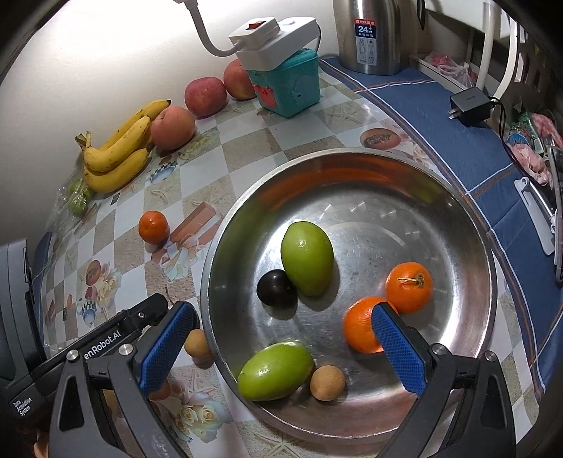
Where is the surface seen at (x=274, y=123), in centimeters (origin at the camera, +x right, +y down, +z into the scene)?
(-0.8, -16.2, 26.3)

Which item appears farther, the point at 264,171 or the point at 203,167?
the point at 203,167

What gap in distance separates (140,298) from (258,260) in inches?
5.86

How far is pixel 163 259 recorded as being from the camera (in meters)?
0.21

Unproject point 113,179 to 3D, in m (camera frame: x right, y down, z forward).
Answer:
(-0.288, -0.107, 0.278)

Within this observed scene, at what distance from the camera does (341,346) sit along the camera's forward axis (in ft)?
0.49

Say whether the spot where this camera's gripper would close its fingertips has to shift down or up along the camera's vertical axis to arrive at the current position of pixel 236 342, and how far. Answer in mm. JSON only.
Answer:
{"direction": "down", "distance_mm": 39}

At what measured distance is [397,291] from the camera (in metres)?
0.13

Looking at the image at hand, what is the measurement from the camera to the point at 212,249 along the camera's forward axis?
0.547ft

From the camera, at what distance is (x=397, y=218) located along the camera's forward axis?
176 millimetres

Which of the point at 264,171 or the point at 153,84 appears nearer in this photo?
the point at 264,171

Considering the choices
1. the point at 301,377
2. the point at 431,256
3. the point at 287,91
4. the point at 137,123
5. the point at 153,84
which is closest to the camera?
the point at 301,377

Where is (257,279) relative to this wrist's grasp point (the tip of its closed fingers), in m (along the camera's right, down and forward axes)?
(-0.021, -0.005, 0.053)

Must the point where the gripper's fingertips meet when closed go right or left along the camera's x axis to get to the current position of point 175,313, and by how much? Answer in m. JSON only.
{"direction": "left", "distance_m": 0.053}

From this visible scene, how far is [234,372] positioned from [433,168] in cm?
27.3

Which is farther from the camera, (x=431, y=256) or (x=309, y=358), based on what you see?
(x=431, y=256)

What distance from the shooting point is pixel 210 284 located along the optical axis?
0.516ft

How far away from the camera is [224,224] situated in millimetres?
173

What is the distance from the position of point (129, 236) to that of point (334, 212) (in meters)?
0.26

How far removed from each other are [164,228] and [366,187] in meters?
0.21

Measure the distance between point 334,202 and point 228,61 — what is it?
35.9 cm

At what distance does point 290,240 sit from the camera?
153 millimetres

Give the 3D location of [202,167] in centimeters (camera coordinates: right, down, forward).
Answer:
(-10.2, -9.7, 25.5)

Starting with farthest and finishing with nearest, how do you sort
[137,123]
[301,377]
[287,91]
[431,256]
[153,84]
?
[153,84] → [137,123] → [287,91] → [431,256] → [301,377]

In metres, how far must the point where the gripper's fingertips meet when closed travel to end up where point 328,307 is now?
0.05

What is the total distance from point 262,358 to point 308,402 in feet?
0.18

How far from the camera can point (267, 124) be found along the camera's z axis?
26.3 centimetres
